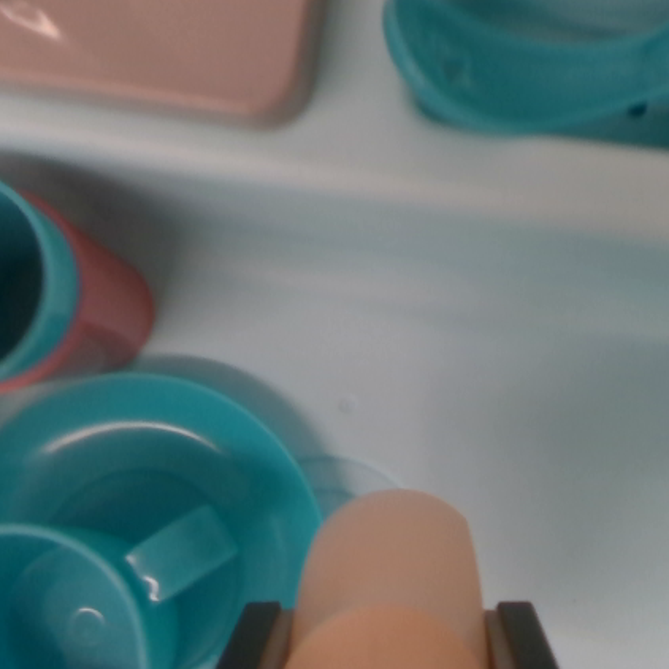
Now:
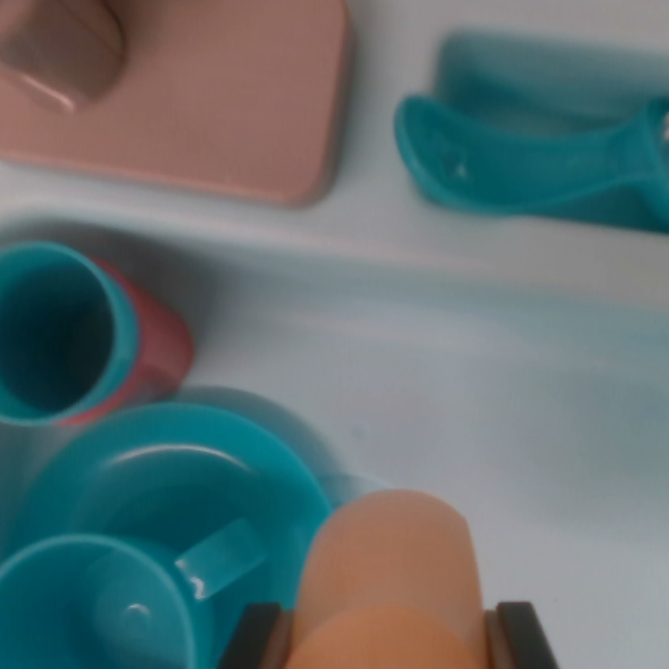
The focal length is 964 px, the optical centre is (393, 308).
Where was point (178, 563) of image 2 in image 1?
[129, 559]
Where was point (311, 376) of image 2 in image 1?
[290, 343]
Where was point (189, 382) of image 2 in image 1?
[149, 351]
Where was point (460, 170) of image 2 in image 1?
[464, 78]
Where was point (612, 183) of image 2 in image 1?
[648, 96]
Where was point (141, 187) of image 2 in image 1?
[79, 103]
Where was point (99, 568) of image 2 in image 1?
[43, 565]
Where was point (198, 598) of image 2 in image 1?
[154, 600]
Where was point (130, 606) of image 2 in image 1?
[80, 609]
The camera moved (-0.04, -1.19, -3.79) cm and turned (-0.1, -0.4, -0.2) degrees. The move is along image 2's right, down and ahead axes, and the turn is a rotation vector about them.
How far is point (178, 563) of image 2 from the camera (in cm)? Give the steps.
In image 1: (129, 559)
Lens distortion: small
Corrected for the turn = (129, 559) rotated by (0.1, 0.4, 0.2) degrees = (135, 556)
Shift in x = 135 - 178 = -43 px
Pixels from centre = 135 - 393 = -258 px
Depth = (focal length × move right - pixels from centre × move ahead) / shift = (964 × (-0.04) - (-258) × (-3.79)) / (-43) = (-38.56 - 977.82) / (-43) = -1016.38 / (-43) = 23.6 cm
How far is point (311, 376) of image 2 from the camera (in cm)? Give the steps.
In image 1: (290, 343)
Lens distortion: small
Corrected for the turn = (290, 343) rotated by (0.1, 0.4, 0.2) degrees = (297, 341)
Shift in y = 341 - 376 = -35 px
Pixels from centre = 341 - 308 = 33 px
Depth = (focal length × move down - pixels from centre × move ahead) / shift = (964 × (-1.19) - 33 × (-3.79)) / (-35) = (-1147.16 - (-125.07)) / (-35) = -1022.09 / (-35) = 29.2 cm
